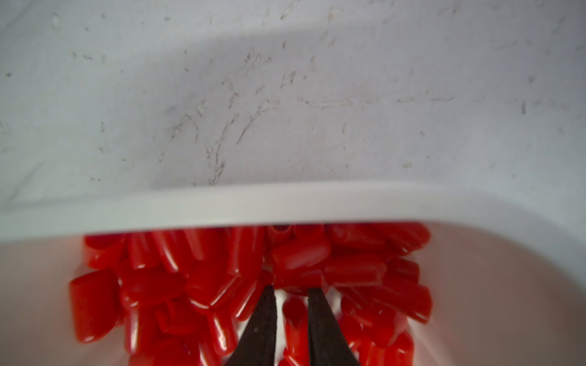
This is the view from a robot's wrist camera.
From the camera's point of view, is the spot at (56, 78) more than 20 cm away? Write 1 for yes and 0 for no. 0
